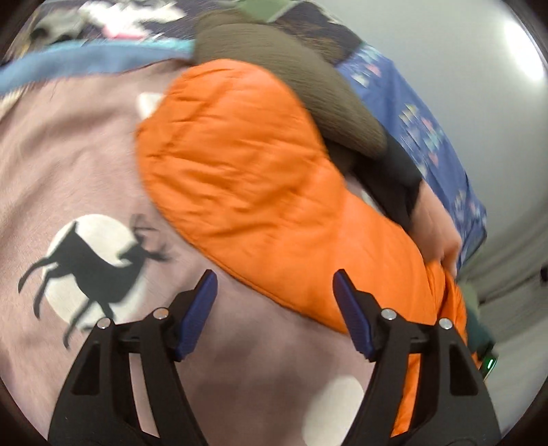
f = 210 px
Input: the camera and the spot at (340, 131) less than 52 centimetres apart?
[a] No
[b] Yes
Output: [b]
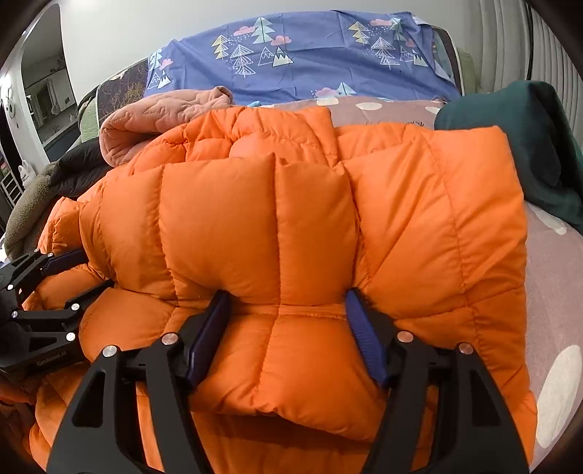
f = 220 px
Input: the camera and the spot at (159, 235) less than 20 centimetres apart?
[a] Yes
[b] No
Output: [a]
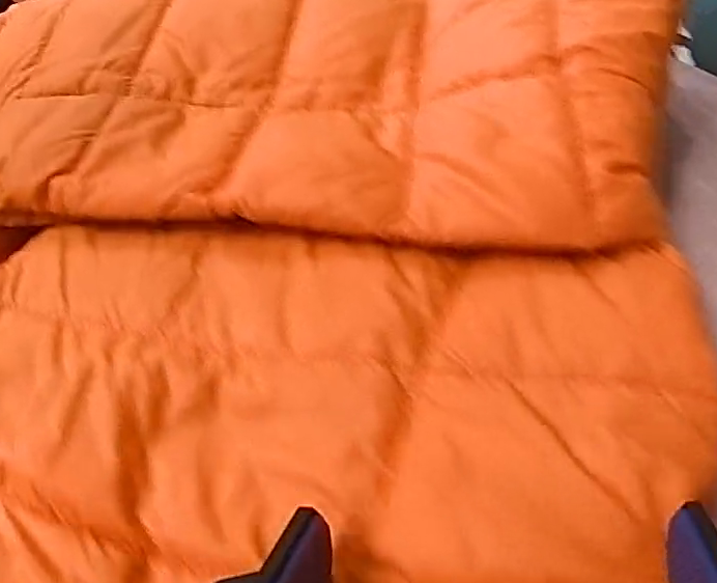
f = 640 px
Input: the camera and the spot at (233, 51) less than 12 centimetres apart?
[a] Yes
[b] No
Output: [b]
